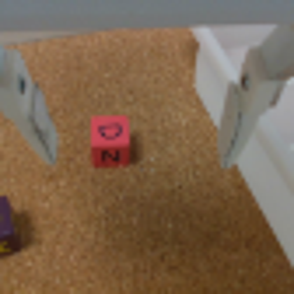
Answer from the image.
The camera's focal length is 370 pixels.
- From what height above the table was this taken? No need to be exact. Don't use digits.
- thirty-one centimetres
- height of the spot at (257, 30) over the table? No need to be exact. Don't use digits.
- three centimetres
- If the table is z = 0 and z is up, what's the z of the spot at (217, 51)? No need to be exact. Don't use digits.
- nine centimetres
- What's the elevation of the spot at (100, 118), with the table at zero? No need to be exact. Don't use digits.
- four centimetres
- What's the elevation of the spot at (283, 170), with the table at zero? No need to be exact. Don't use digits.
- nine centimetres
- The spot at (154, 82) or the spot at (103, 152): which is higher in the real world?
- the spot at (103, 152)
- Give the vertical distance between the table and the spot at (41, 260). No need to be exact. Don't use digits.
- zero centimetres
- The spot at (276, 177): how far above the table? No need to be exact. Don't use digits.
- six centimetres
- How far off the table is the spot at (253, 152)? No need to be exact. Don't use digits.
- five centimetres
